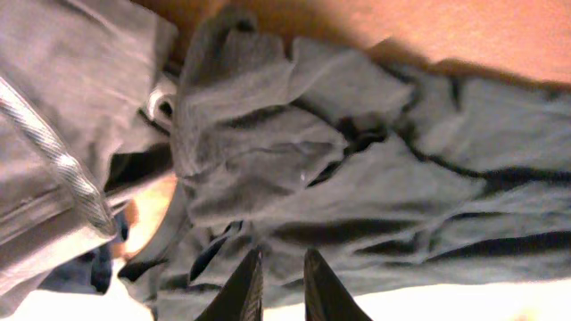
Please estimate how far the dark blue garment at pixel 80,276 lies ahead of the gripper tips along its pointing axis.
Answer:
7.6 centimeters
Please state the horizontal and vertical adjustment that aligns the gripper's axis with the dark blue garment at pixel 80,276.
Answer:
14.6 centimeters to the left and 9.1 centimeters down
